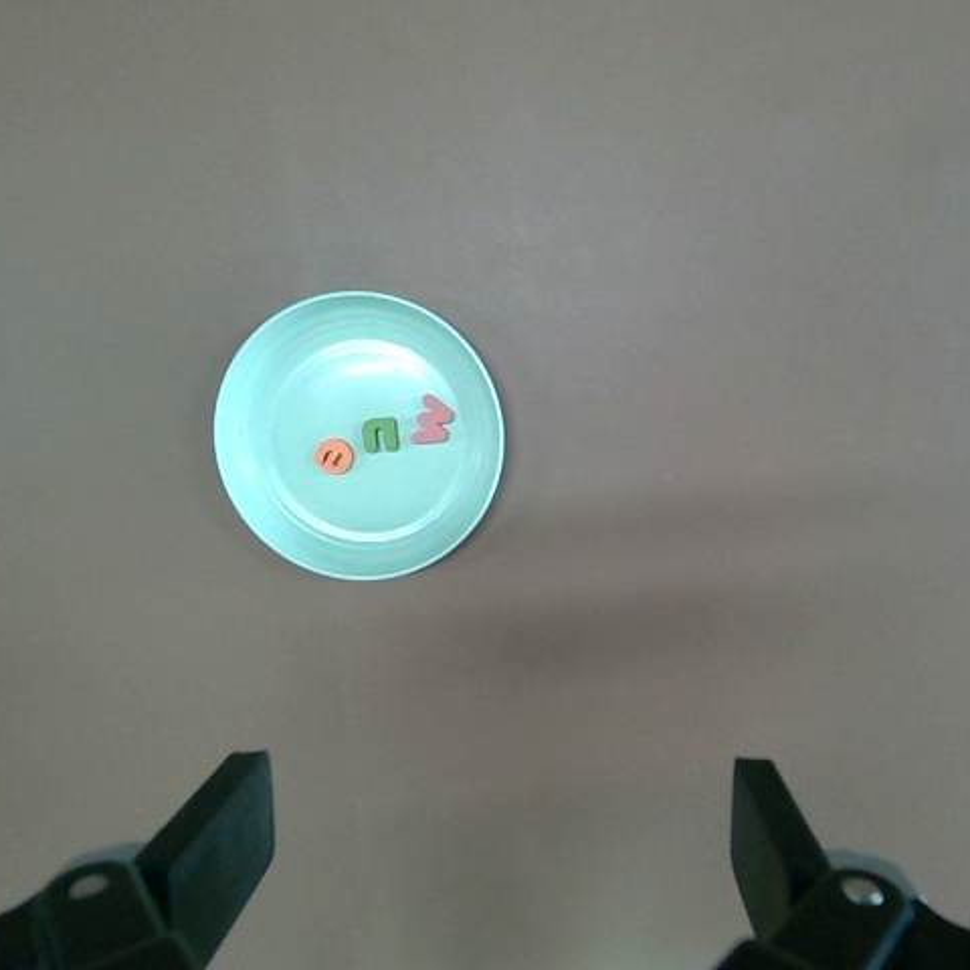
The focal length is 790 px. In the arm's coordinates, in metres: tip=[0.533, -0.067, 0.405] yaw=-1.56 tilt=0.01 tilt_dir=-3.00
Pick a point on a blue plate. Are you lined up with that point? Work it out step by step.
Blue plate: pixel (360, 445)
Going straight down, the gripper lands at: (539, 501)
Gap right in the picture: about -0.127 m
Gap up in the picture: about 0.043 m
Picture right, in the arm's axes = (cos(yaw), sin(yaw)) = (cos(-1.56), sin(-1.56)) = (0.011, -1.000)
Picture up, in the arm's axes = (-sin(yaw), cos(yaw)) = (1.000, 0.011)
Move = gap right * picture right + gap up * picture up = -0.127 * (0.011, -1.000) + 0.043 * (1.000, 0.011) = (0.042, 0.127) m
Goal = tip + move = (0.533, -0.067) + (0.042, 0.127) = (0.575, 0.060) m
Distance to move = sqrt(0.042^2 + 0.127^2) = 0.134 m
Lined up (within 0.02 m)? 0.134 >= 0.02, so no
